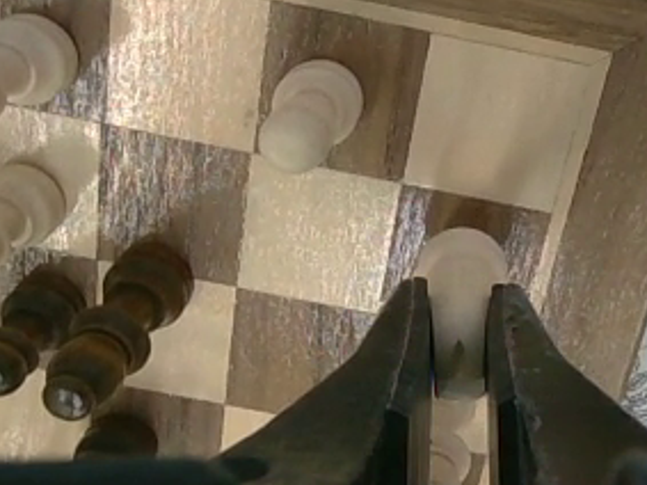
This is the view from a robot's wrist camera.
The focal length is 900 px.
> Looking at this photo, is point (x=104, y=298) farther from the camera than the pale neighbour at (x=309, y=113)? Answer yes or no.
Yes
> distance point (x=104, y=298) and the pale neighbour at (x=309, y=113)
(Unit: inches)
2.4 inches
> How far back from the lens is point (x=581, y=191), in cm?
Depth: 16.9 centimeters.
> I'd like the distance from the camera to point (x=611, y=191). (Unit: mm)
Roughly 168 millimeters.
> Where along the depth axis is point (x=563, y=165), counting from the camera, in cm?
Somewhere near 16.7 centimeters.
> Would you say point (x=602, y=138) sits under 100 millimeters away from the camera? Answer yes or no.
No
